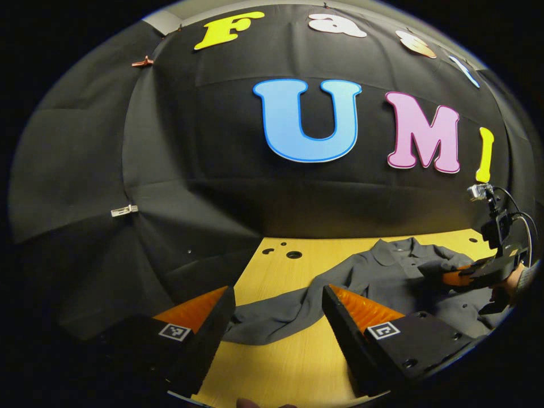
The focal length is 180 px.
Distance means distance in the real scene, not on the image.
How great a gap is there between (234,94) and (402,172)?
25.10 inches

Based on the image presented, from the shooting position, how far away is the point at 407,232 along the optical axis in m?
0.60

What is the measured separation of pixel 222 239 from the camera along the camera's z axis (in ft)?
2.25

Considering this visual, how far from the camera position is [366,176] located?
21.31 inches

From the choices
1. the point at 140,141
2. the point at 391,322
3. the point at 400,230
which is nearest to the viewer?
the point at 391,322

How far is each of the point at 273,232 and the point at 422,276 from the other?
570mm

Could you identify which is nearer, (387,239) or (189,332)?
(189,332)

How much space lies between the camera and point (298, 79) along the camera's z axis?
0.44 metres

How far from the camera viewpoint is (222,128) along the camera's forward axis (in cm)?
53.3

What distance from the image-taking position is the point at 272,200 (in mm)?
627

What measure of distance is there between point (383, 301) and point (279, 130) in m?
0.61

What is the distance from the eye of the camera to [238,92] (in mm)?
473

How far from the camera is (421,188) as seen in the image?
51.1cm

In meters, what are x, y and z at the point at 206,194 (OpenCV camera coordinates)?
(-0.244, -0.043, 0.643)

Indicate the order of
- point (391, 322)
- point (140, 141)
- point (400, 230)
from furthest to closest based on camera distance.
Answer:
point (400, 230), point (140, 141), point (391, 322)

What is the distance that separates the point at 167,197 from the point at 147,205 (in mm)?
82

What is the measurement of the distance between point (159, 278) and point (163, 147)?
56.0 cm

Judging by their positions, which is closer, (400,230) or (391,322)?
(391,322)

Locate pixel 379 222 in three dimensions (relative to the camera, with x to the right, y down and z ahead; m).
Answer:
(0.410, 0.081, 0.604)

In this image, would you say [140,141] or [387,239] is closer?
[140,141]

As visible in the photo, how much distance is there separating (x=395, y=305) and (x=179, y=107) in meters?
0.94

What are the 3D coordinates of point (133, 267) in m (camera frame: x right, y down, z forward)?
(-0.484, 0.243, 0.457)

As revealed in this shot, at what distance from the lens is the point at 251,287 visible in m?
0.43
